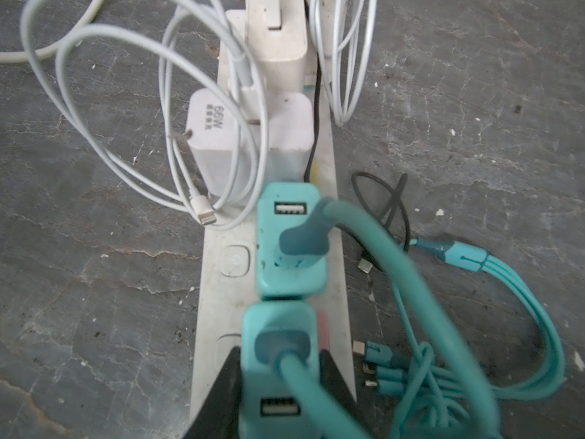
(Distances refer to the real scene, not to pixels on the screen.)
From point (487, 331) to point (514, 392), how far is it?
0.030 m

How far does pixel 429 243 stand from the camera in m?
0.167

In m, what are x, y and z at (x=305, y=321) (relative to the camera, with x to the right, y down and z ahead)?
(0.004, 0.033, 0.084)

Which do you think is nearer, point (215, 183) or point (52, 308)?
point (215, 183)

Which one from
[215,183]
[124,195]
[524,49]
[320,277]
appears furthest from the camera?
[524,49]

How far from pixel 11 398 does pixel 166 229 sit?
0.119m

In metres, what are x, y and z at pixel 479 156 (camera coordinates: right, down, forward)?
(0.146, -0.047, 0.199)

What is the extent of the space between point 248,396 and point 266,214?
5.5 cm

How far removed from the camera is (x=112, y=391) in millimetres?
135

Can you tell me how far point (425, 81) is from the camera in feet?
0.721

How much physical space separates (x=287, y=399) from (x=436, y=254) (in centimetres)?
13.6

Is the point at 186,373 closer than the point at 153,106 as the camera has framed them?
Yes

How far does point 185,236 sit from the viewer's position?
0.165m

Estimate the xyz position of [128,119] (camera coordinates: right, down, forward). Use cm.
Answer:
(-13.1, -7.5, 19.1)

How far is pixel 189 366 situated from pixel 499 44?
359 millimetres

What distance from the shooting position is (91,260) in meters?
0.157

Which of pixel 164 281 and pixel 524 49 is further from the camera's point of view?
pixel 524 49

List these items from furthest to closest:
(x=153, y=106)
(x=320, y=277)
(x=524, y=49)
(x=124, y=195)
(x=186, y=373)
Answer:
(x=524, y=49)
(x=153, y=106)
(x=124, y=195)
(x=186, y=373)
(x=320, y=277)

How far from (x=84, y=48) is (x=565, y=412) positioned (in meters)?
0.427

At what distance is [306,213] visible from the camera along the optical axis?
0.310ft

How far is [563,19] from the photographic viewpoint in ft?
0.834

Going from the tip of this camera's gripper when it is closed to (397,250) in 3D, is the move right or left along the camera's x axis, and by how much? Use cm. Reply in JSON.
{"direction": "right", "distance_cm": 2.5}

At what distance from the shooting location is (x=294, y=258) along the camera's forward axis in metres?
0.080

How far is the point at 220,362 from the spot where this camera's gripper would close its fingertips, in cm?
4.0

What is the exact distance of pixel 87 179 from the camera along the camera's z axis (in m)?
0.174

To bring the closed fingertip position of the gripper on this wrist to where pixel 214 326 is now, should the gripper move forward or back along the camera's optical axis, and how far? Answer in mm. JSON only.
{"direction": "forward", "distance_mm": 27}

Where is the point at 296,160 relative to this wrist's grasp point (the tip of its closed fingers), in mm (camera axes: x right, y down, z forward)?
(6, -73, 5)
